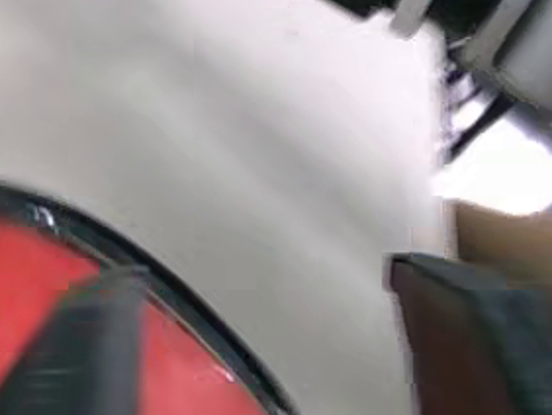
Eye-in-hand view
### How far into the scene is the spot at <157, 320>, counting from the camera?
23.2 cm from the camera.

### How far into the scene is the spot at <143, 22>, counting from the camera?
40.6 cm from the camera.

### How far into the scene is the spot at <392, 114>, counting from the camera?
52.3 cm from the camera.

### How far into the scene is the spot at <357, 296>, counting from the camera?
34.5 cm from the camera.

